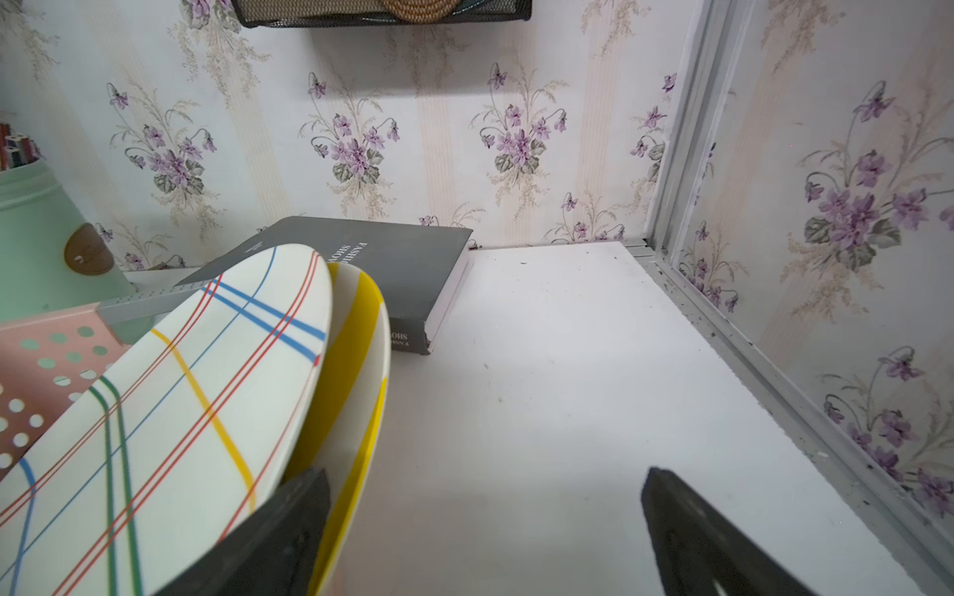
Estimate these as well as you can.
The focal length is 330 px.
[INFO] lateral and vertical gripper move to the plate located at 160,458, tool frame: Left: 0.14 metres; down: 0.03 metres
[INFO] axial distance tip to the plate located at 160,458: 0.04 metres
